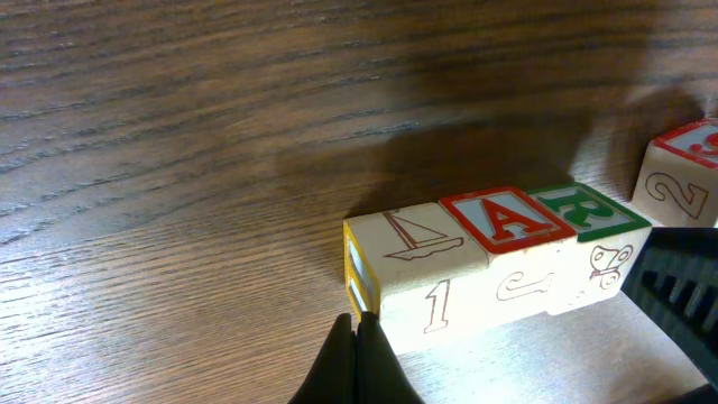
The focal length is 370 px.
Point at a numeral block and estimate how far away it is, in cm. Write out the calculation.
Location: (412, 253)
Edge pixels: (404, 207), (430, 344)
Size in pixels = √((430 − 404)² + (344 − 207)²) = 139 px
Real size ≈ 4.0 cm
Distance from the camera = focal length × real size / size in pixels = 370 × 4.0 / 139 = 10.6 cm
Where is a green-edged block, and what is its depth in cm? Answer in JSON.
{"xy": [599, 219], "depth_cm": 11.1}
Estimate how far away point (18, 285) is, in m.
0.090
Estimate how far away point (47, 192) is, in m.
0.081
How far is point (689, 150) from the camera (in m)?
0.127
